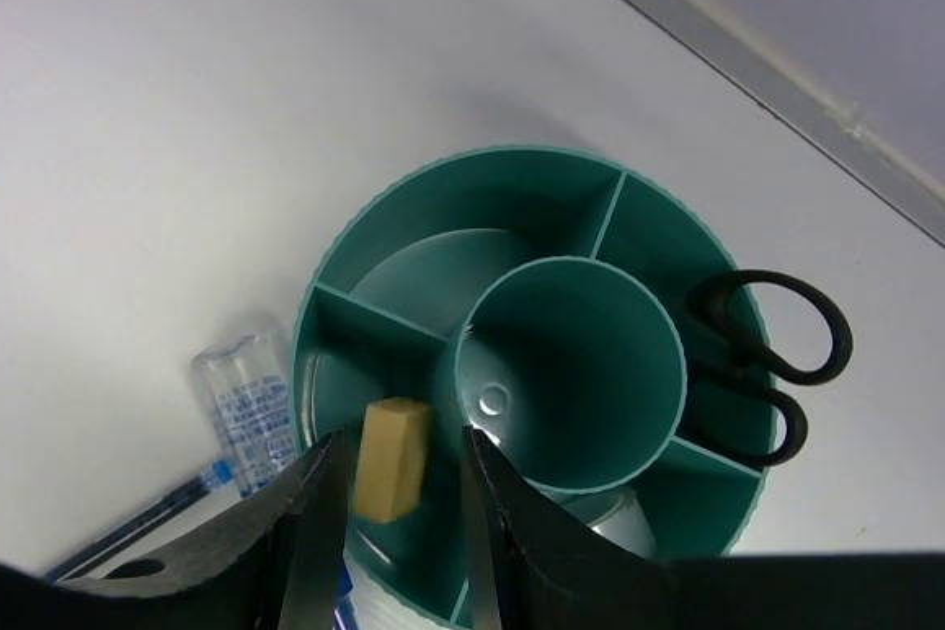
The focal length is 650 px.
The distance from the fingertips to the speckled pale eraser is 3 centimeters.
